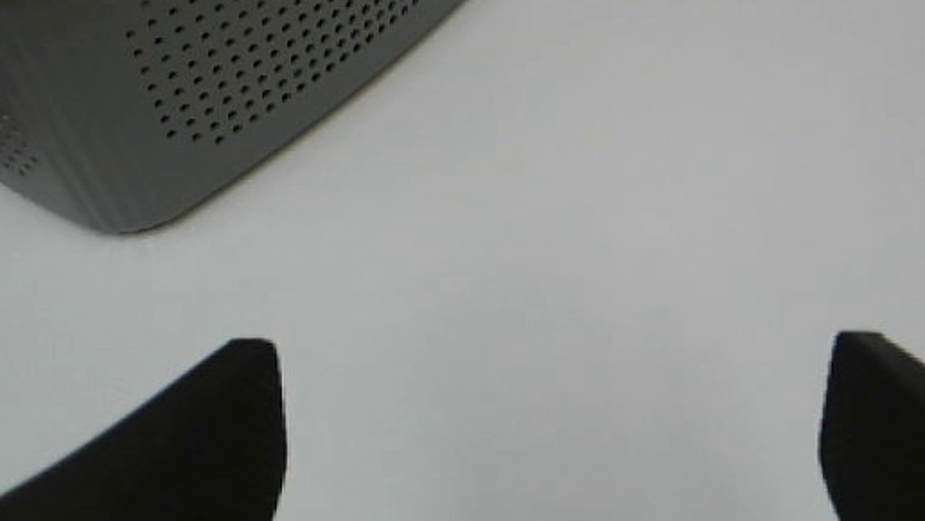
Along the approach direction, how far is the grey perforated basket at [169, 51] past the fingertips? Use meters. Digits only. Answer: 0.288
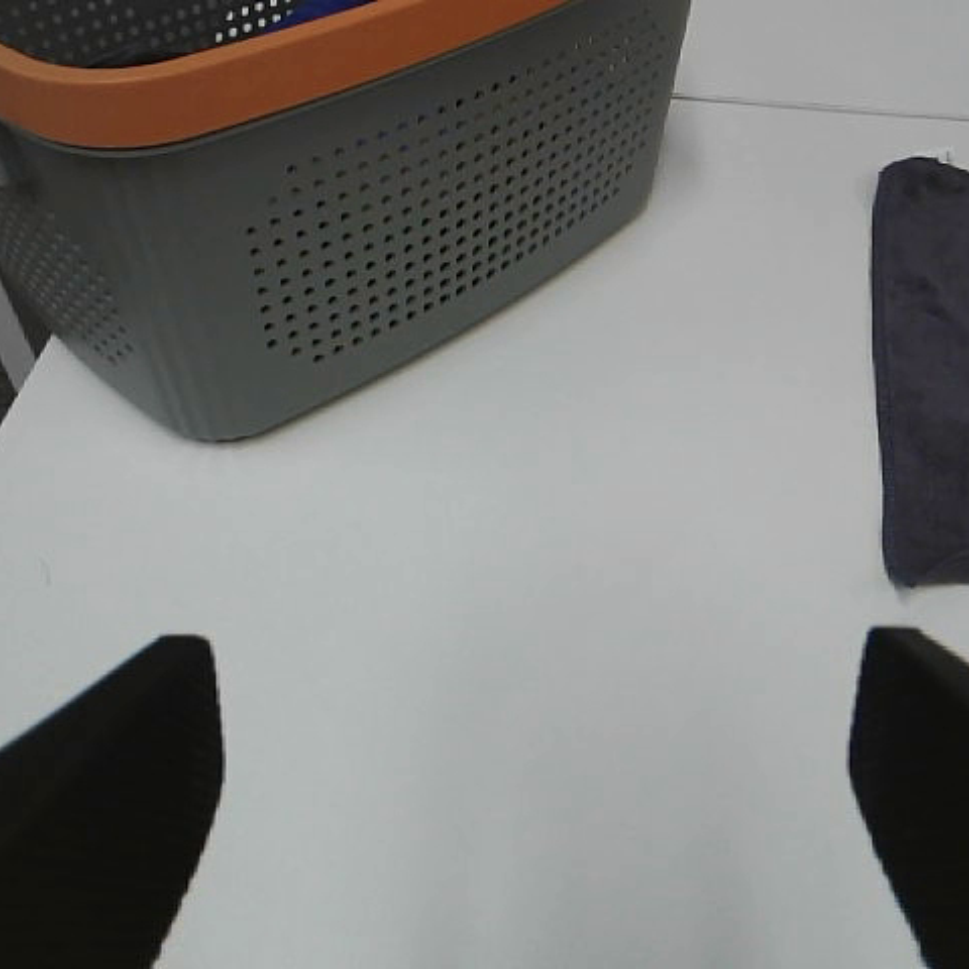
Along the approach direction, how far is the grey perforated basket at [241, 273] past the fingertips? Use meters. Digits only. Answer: 0.298
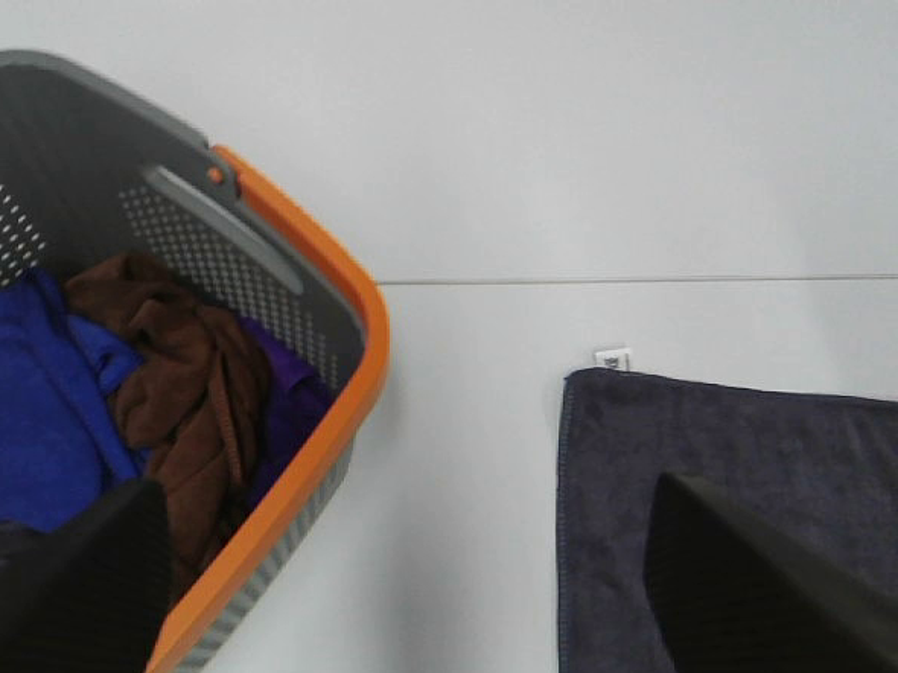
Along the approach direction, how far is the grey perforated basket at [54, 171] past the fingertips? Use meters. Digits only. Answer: 0.339
